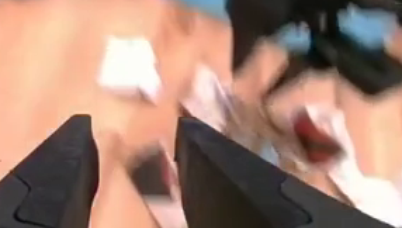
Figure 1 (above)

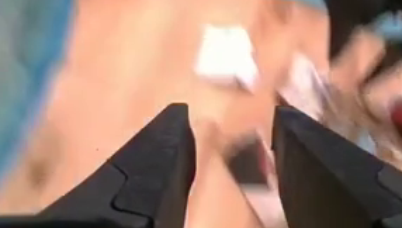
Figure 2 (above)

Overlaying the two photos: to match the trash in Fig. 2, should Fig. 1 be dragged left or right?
right
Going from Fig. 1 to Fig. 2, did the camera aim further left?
yes
